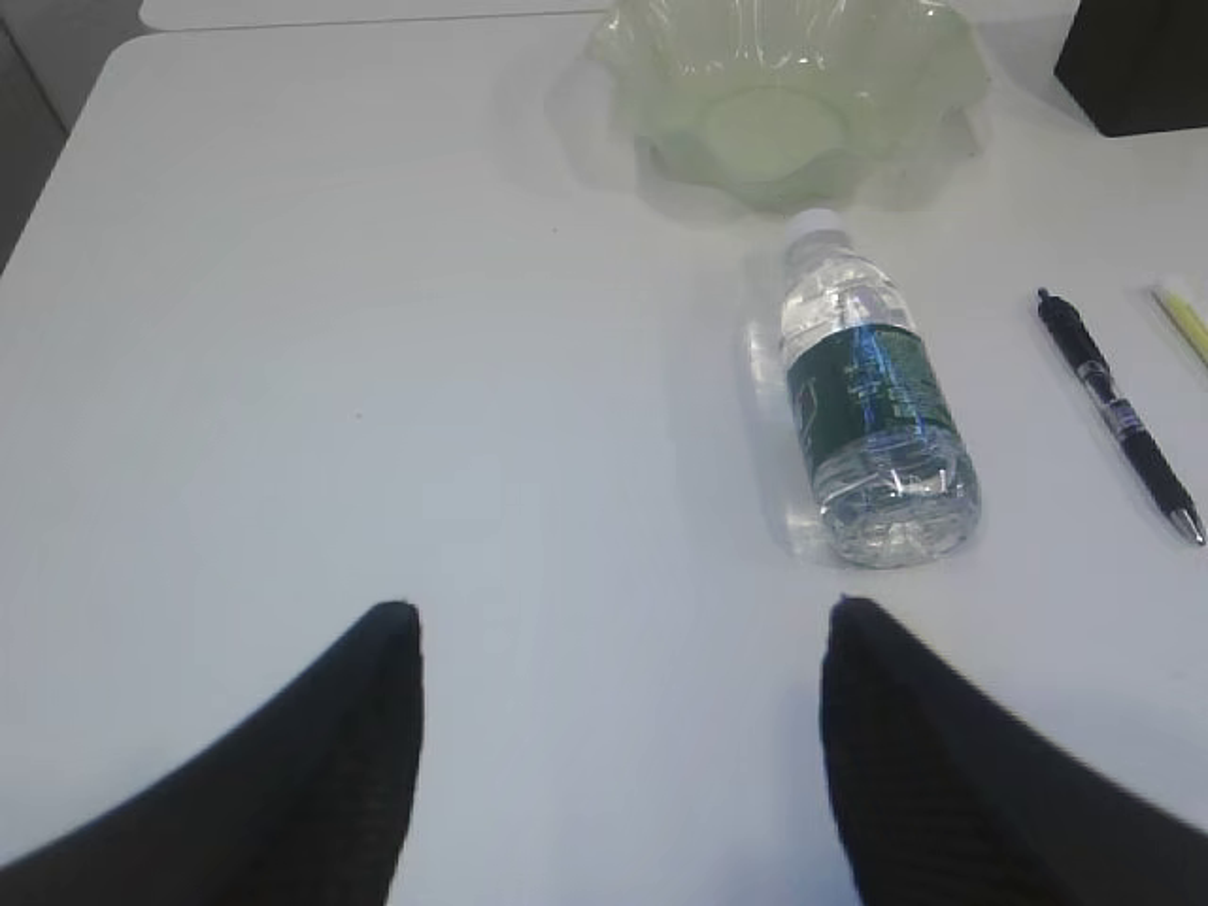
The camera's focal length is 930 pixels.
> To pick up the bottle located at (x=888, y=461), how wide is it across? Measure in cm.
My estimate is 5.5 cm.
> Looking at this photo, is the bottle located at (x=888, y=461) or the dark pen located at (x=1059, y=316) farther from where the picture was taken?
The dark pen, I'd say.
